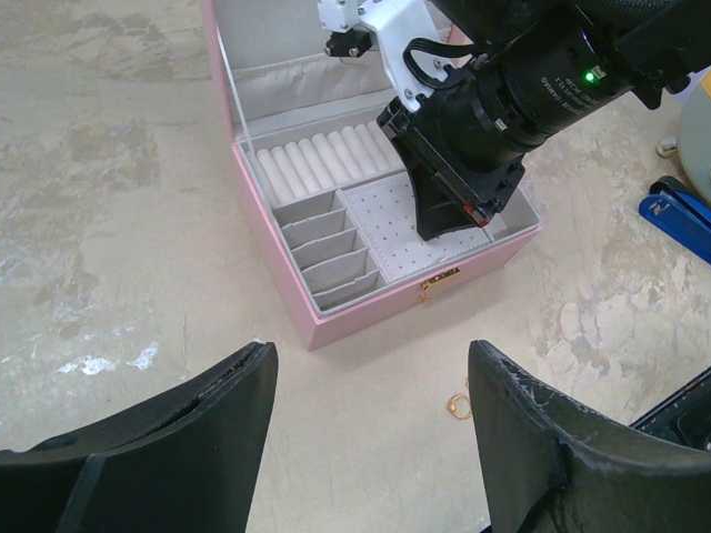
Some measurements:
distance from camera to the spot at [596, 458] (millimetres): 58
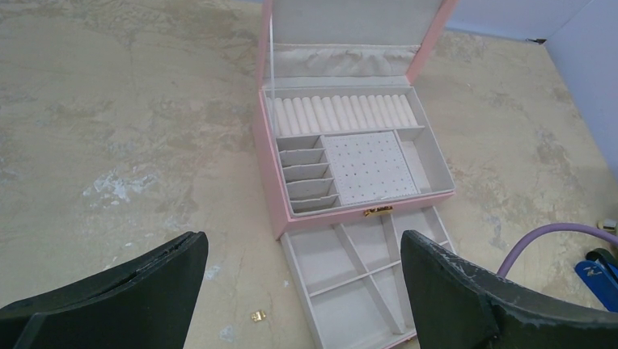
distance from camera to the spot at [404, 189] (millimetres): 436
